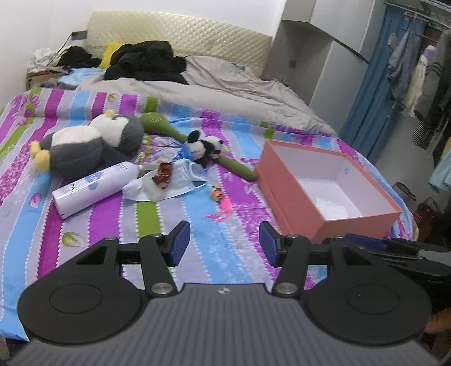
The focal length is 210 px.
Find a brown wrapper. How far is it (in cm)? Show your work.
Position in the image: (165, 174)
Edge pixels: (157, 185), (171, 162)
Apparent span = √((171 - 157)² + (185 - 162)²) = 27 px
Physical span ≈ 6.1 cm
Distance from the camera = focal length × physical span / apparent span = 210 × 6.1 / 27 = 47.4 cm
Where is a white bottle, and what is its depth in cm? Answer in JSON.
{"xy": [92, 187], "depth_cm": 36.3}
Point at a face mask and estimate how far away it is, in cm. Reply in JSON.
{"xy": [180, 180], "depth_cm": 47.7}
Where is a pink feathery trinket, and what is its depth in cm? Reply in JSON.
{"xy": [221, 203], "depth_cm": 47.5}
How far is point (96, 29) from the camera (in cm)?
127.5
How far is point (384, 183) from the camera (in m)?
0.727
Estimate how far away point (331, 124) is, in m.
2.262
